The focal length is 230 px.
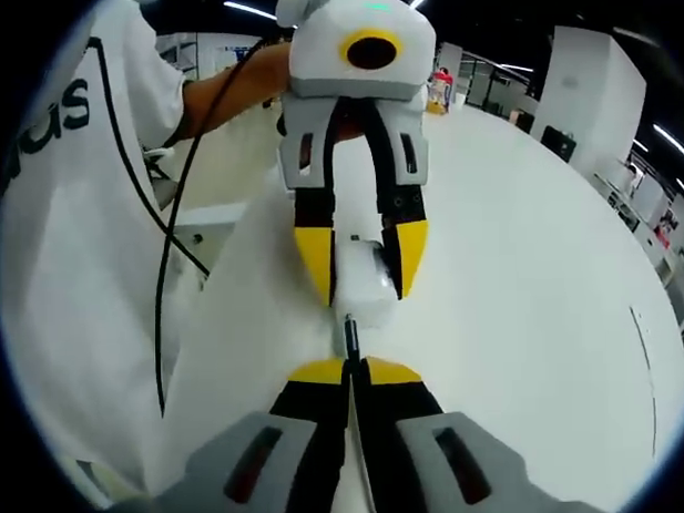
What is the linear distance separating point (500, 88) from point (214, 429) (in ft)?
25.85

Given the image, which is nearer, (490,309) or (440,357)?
(440,357)

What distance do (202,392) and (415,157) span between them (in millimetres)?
201

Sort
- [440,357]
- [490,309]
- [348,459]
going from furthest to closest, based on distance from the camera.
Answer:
[490,309], [440,357], [348,459]

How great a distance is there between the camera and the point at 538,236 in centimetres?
23.9

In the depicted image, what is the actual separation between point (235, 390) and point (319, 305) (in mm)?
84

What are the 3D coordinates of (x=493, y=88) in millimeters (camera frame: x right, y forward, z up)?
(4294, 4350, 4940)

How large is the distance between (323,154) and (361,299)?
0.278 feet

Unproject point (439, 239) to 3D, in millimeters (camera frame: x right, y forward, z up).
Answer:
(96, 217, 17)

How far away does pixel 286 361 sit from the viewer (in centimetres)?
13.4

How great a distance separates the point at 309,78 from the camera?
9.5 cm

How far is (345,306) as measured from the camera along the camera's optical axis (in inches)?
5.20

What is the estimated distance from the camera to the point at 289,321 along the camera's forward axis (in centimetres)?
15.3

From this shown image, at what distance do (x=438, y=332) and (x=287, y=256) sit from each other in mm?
134

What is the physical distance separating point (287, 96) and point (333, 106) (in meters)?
0.03

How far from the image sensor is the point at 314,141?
0.12 meters

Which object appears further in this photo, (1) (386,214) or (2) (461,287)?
(2) (461,287)

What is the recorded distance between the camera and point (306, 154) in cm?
12.3

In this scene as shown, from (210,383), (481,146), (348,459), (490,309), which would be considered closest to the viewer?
(348,459)

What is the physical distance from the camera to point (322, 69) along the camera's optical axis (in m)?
0.09

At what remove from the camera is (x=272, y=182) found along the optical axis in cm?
27.7

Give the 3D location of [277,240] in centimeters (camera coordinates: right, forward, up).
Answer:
(-5.8, 20.6, 1.4)

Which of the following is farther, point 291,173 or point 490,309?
point 490,309
